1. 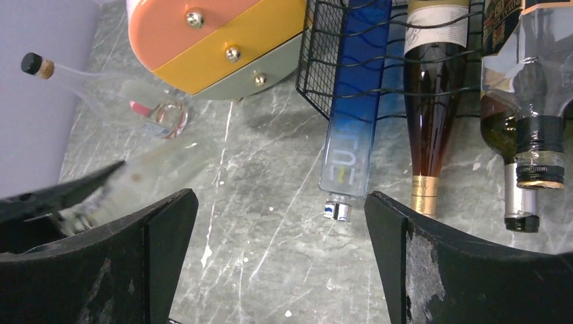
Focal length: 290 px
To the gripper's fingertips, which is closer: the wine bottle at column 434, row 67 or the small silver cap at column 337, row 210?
The small silver cap.
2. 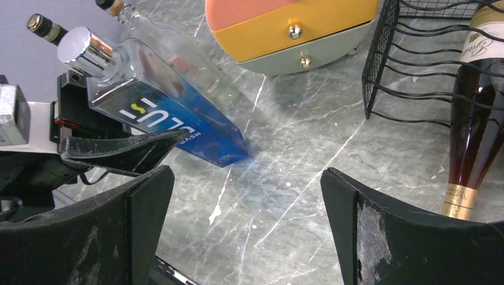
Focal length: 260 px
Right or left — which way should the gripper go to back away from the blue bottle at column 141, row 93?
Right.
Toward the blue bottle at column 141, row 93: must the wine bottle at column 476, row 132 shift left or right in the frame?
Left.
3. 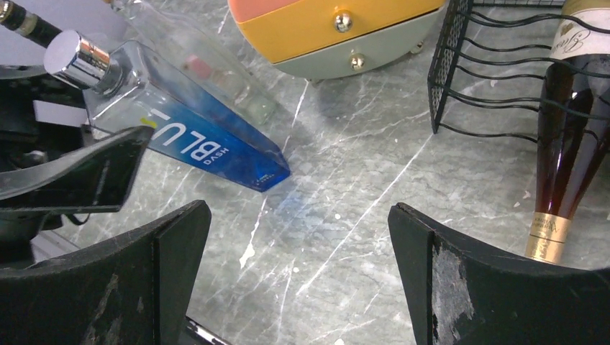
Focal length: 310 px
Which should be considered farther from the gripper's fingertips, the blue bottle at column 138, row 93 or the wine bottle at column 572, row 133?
The wine bottle.
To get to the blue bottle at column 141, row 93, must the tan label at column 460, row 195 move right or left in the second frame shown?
Left.
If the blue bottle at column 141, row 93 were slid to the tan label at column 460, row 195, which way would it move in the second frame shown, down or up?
Down.
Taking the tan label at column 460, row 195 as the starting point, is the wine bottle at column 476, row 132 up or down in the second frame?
Up.
